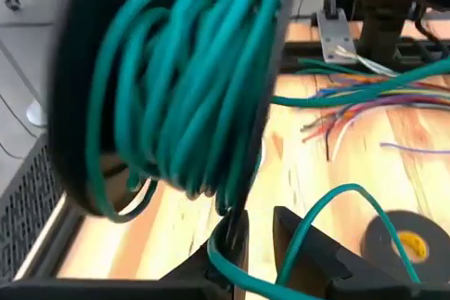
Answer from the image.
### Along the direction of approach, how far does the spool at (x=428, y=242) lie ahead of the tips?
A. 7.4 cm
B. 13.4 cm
B. 13.4 cm

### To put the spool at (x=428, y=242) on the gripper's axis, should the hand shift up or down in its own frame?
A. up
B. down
B. down

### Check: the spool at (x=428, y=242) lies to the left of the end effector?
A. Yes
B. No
B. No

